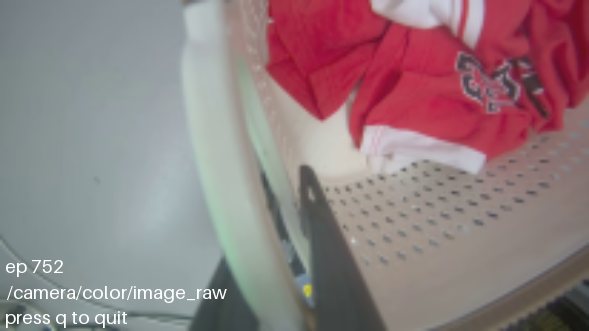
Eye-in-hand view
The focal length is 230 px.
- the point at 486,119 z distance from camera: 201 millimeters.
